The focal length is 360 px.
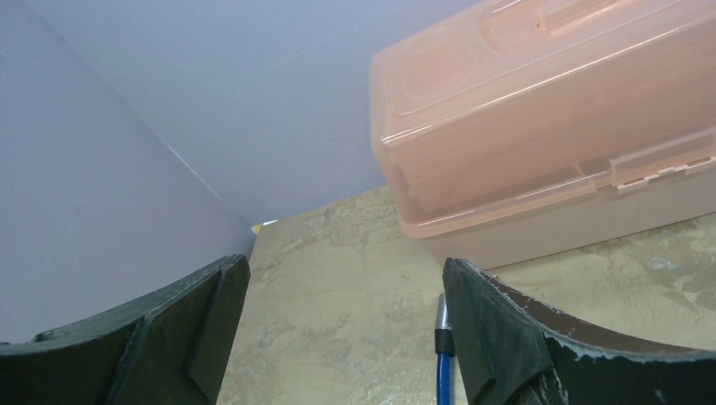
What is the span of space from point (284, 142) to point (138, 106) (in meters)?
0.22

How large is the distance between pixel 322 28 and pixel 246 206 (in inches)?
13.78

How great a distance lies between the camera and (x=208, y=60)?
48.1cm

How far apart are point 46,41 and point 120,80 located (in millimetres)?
84

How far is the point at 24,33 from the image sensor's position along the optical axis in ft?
1.41

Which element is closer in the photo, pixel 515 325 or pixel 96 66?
pixel 515 325

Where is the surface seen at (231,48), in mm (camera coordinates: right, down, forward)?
(-171, -204, 468)

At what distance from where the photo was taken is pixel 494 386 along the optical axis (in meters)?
0.09

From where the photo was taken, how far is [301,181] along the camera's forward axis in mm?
611

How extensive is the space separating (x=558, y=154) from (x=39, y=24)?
61.3 centimetres

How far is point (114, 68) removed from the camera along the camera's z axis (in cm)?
49.7

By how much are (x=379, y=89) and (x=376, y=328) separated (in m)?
0.26

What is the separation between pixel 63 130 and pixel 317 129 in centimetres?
31.4

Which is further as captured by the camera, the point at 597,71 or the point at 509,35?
the point at 509,35

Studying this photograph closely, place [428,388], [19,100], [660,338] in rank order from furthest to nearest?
[19,100]
[428,388]
[660,338]

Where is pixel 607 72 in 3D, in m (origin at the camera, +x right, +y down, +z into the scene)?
(0.164, -0.090, 0.242)

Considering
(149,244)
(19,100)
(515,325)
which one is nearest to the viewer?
(515,325)

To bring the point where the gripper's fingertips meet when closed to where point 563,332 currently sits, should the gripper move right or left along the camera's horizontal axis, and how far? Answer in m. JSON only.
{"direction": "right", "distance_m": 0.049}

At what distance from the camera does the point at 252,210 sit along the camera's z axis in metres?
0.67

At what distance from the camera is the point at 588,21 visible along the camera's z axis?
27.0 cm

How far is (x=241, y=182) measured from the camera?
2.050 feet

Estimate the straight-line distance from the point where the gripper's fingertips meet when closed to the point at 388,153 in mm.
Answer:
162

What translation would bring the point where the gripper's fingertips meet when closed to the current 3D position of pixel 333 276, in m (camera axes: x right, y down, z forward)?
(-0.034, 0.075, 0.360)

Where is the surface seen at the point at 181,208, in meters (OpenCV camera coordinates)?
(-0.284, 0.005, 0.564)

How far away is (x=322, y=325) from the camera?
18.10 inches

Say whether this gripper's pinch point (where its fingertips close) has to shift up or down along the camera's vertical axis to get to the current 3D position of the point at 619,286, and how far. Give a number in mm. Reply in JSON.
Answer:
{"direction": "down", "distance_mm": 51}

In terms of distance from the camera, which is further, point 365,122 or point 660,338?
point 365,122
